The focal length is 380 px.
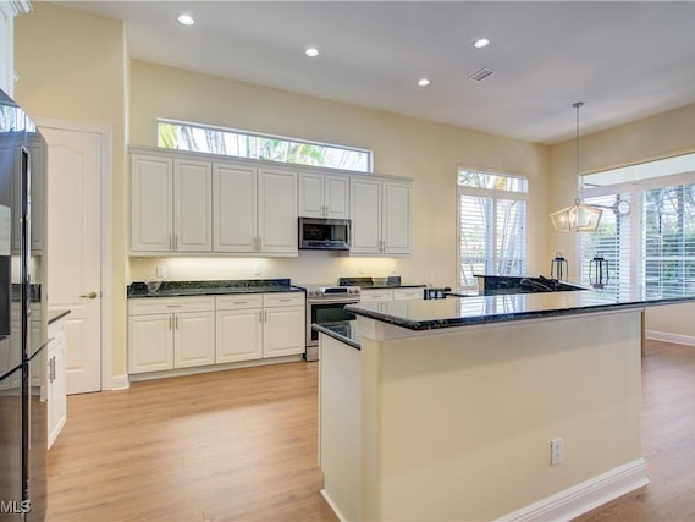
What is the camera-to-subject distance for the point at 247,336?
4270 millimetres

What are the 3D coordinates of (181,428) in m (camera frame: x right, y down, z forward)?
(-1.22, 1.22, 2.76)

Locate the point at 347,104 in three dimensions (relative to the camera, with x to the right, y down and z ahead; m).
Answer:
(-0.01, -2.27, 5.55)

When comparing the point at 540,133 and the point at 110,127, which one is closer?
the point at 110,127

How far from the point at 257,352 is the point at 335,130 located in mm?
3245

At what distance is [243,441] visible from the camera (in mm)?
2559

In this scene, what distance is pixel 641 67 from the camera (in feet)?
14.7

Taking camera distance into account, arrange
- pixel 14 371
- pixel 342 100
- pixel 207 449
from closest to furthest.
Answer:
pixel 14 371 < pixel 207 449 < pixel 342 100

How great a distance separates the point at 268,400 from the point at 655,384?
149 inches

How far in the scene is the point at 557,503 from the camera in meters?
1.85

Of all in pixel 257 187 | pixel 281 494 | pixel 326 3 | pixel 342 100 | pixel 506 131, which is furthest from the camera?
pixel 506 131

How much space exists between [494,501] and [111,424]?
2.65 m

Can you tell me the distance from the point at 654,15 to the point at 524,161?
3839mm

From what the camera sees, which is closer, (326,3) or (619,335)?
(619,335)

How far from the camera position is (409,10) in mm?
3402

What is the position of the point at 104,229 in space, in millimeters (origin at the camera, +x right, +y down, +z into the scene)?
(-2276, -297, 3507)

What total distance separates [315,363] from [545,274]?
5383mm

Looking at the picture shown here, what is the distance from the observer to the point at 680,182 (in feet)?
18.7

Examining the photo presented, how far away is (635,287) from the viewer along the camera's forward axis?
8.48 feet

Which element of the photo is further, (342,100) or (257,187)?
(342,100)

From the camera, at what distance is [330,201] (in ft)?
16.4

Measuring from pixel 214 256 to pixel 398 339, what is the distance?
11.1 feet

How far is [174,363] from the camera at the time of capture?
3903mm
